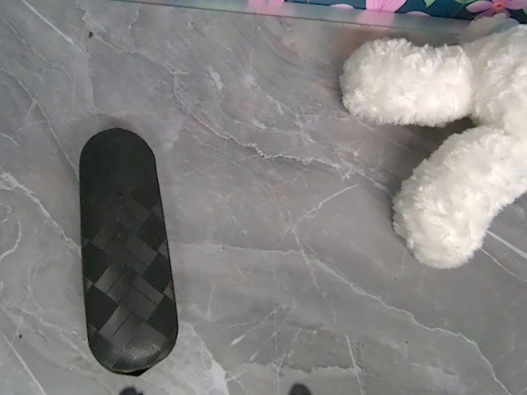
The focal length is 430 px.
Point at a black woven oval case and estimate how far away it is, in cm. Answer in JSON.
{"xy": [123, 247], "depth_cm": 29.6}
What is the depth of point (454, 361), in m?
0.324
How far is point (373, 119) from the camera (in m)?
0.381
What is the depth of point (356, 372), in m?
0.314
